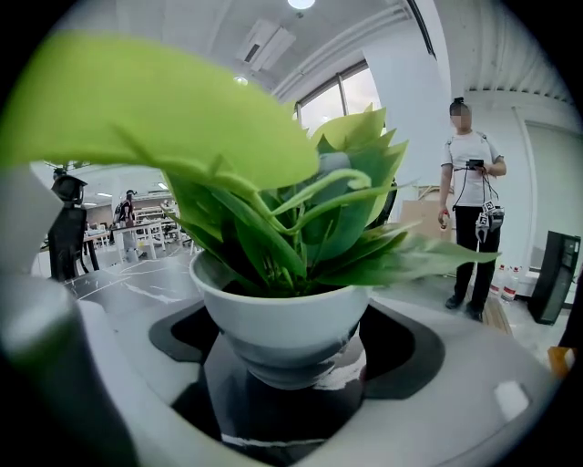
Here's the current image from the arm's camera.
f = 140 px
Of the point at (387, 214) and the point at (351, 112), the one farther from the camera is the point at (351, 112).
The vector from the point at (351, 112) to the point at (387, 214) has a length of 3.0 meters.
